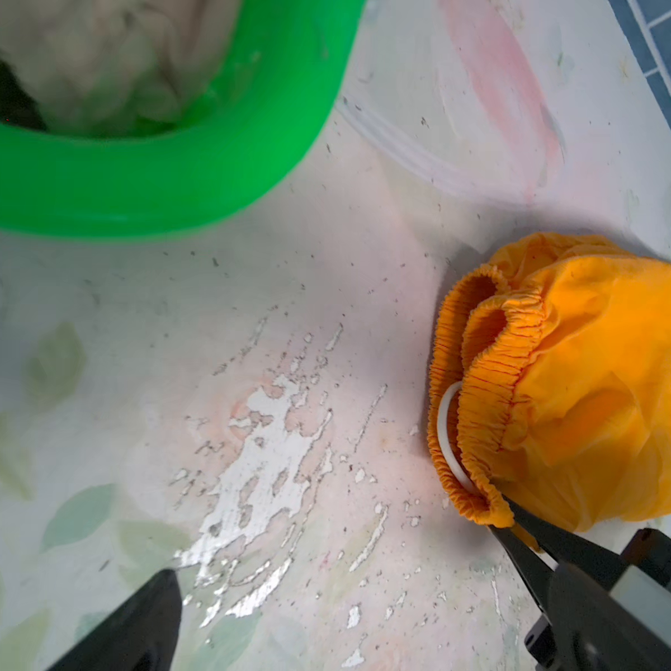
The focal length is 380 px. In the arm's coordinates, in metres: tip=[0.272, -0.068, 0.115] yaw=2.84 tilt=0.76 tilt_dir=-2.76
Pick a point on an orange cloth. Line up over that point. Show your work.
Orange cloth: pixel (562, 327)
Spot straight below the gripper: (226, 476)
Error right in the picture ≈ 0.214 m
Error up in the picture ≈ 0.073 m
Picture right, in the arm's axes = (cos(yaw), sin(yaw)) = (cos(2.84), sin(2.84)) = (-0.955, 0.297)
Picture up, in the arm's axes = (-sin(yaw), cos(yaw)) = (-0.297, -0.955)
Move = error right × picture right + error up × picture up = 0.214 × (-0.955, 0.297) + 0.073 × (-0.297, -0.955) = (-0.226, -0.006) m
Goal = tip + move = (0.272, -0.068) + (-0.226, -0.006) = (0.046, -0.074) m
Length of the move = √((-0.226)² + (-0.006)²) = 0.226 m
Lined up to begin with (within 0.02 m)? 0.226 ≥ 0.02, so no
